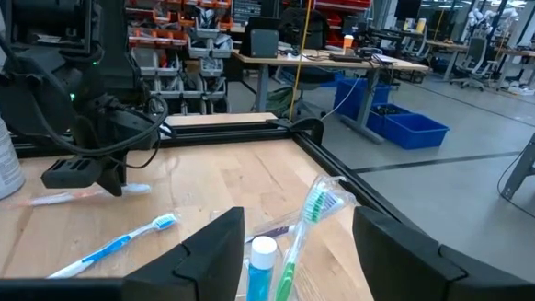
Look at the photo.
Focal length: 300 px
Q1. Were the blue-and-white toothbrush at (x=165, y=220) dragged directly toward the gripper, would it drift right or left in this view?
Options: right | left
A1. right

Q2. Suppose two copies of the blue-and-white toothbrush at (x=165, y=220) slid sideways at the same speed in opposite directions. Which way, right or left, is the one that exits the photo last going?
Options: right | left
A2. right

Q3. Making a collage where they overlap and the real depth order is kept, which of the white cap at (x=263, y=254) or the blue-and-white toothbrush at (x=165, y=220) goes behind?
Options: the white cap | the blue-and-white toothbrush
A3. the blue-and-white toothbrush

Q4. To bring the camera into contact with one of the white cap at (x=263, y=254) or the blue-and-white toothbrush at (x=165, y=220), which needs less travel?
Options: the blue-and-white toothbrush | the white cap
A4. the white cap

